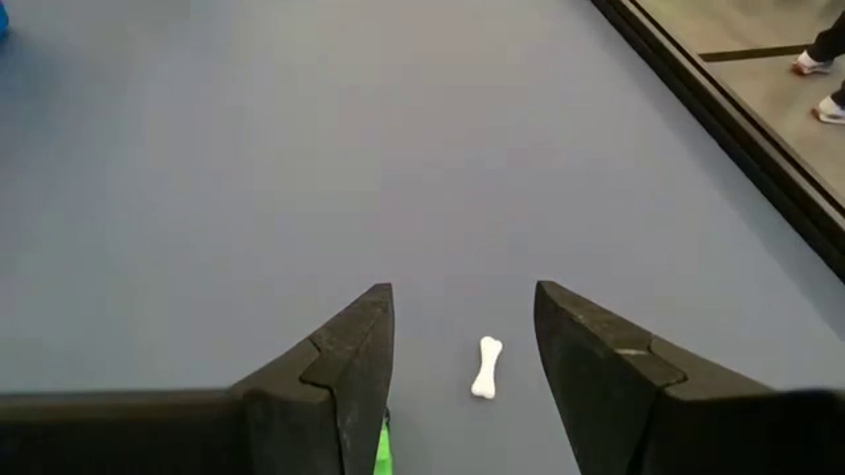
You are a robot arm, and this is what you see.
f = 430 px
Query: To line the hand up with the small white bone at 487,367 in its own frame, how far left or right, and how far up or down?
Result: right 17 millimeters, then down 56 millimeters
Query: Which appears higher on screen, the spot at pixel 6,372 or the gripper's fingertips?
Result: the gripper's fingertips
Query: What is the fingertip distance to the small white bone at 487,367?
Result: 78 millimeters
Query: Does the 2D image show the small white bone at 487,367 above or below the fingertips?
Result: below
